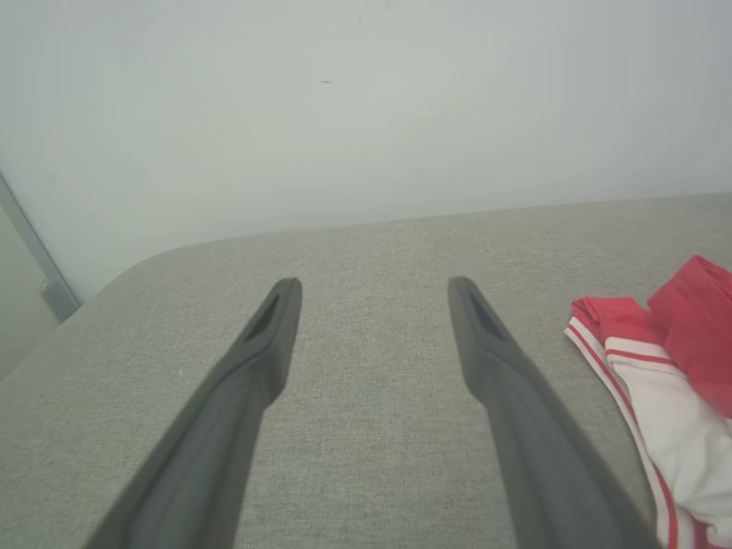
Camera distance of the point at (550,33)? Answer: Close to 494 mm.
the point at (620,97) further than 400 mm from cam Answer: Yes
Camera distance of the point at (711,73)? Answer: 496 mm.
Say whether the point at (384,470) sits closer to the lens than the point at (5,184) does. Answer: Yes
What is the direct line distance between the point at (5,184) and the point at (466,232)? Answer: Somewhere around 847 mm.
